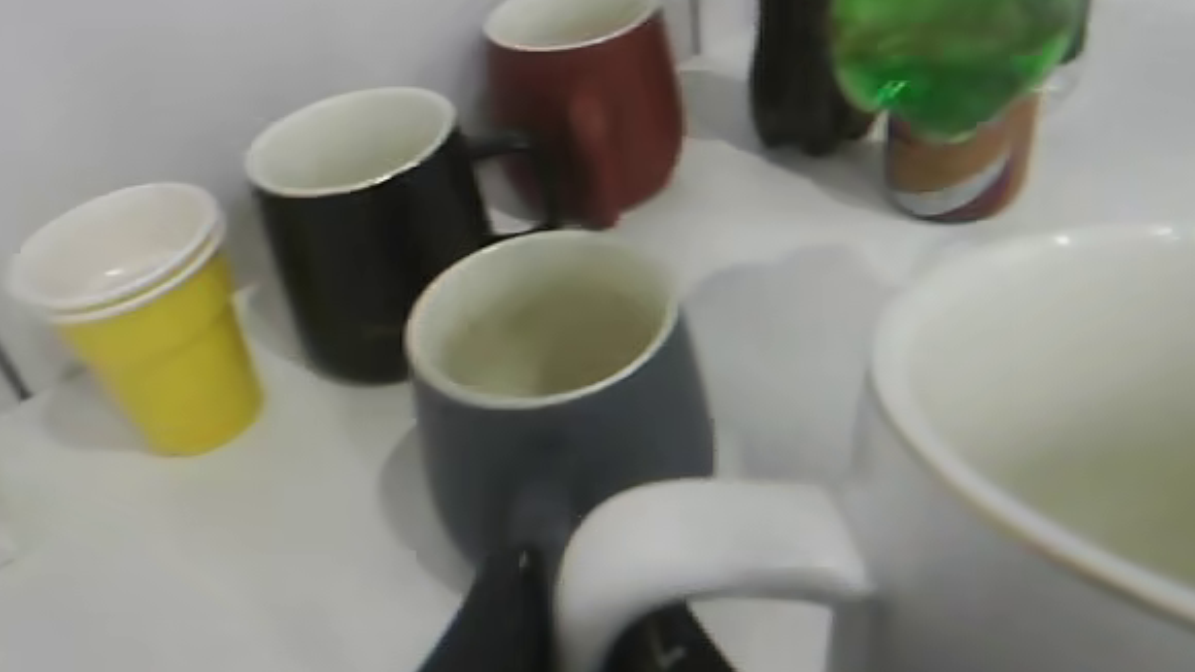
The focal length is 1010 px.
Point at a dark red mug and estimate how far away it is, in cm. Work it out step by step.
Pixel: (590, 87)
Opposite edges: (490, 122), (678, 85)
Size in pixels = sqrt((678 - 490)**2 + (122 - 85)**2) = 192 px
Actual size ~ 8.8 cm
Distance from the camera = focal length * actual size / size in pixels = 1010 * 8.8 / 192 = 46.3 cm
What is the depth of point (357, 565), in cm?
33.4
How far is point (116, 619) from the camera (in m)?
0.33
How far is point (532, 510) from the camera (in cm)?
25.7
